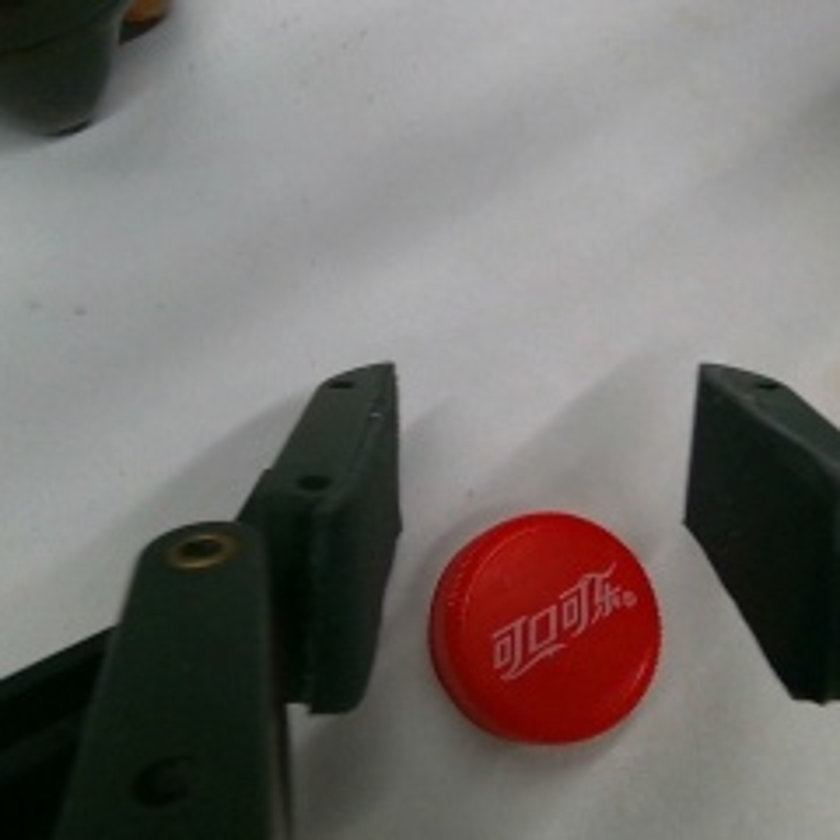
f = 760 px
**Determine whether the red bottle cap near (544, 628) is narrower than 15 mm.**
no

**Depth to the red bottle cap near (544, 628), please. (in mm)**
approximately 106 mm

